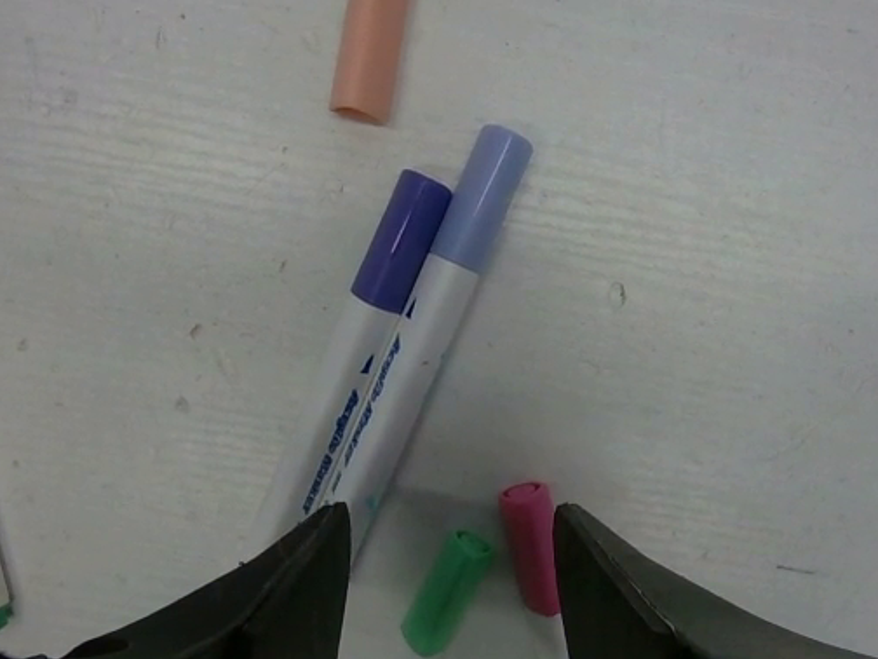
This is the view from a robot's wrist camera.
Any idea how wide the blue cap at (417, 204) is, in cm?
around 1.2 cm
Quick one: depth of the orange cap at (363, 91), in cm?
around 14.5 cm
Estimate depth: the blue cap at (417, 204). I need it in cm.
around 15.0 cm
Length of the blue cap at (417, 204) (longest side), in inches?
around 1.2 in
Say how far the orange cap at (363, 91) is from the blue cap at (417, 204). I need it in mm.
around 26 mm
